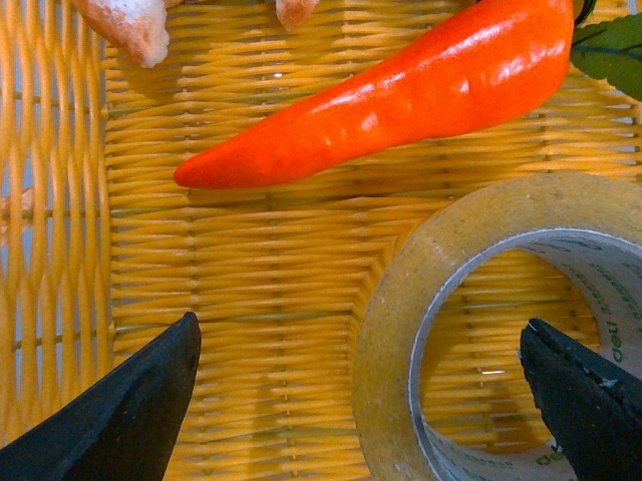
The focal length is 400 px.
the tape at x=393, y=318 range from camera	100 mm
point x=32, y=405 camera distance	127 mm
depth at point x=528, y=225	101 mm
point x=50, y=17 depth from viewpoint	150 mm
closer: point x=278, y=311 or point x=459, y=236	Point x=459, y=236
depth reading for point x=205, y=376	149 mm
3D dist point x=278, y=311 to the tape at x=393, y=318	63 mm
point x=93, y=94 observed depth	158 mm
